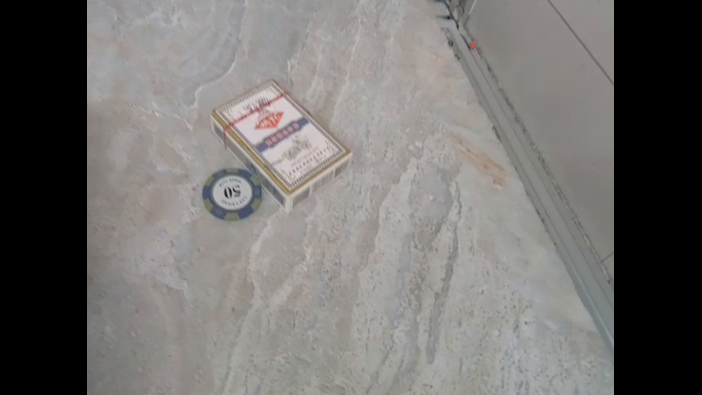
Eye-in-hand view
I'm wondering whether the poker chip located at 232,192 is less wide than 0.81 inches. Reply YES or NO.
NO.
